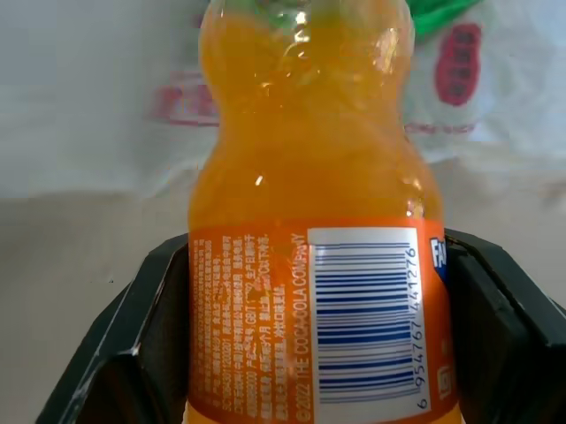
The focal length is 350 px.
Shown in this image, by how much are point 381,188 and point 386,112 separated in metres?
0.022

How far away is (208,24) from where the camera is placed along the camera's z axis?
0.276ft

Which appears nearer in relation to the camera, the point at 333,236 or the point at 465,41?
the point at 333,236

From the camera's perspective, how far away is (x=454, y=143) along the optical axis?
0.616ft

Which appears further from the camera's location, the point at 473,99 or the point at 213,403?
the point at 473,99

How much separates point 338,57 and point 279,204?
35 millimetres

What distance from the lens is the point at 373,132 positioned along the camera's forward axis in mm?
73

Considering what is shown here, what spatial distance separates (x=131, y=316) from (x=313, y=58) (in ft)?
0.204

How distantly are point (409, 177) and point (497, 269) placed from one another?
24 millimetres

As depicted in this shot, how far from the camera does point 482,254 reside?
2.78 inches

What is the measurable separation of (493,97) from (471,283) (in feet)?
0.566

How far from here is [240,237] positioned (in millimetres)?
65

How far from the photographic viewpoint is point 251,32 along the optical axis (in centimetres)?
7.6

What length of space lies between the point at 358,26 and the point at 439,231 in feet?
0.154

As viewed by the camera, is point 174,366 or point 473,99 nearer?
point 174,366

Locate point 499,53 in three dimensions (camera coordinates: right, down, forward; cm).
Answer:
(13.2, -9.5, 20.6)

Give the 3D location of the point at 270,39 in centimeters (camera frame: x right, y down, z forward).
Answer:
(-0.2, -3.7, 7.5)

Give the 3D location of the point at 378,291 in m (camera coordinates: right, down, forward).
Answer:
(0.018, 0.014, 0.062)

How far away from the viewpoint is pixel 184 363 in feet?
0.240

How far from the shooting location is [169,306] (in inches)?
2.68

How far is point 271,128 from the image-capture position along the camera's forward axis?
0.072 m
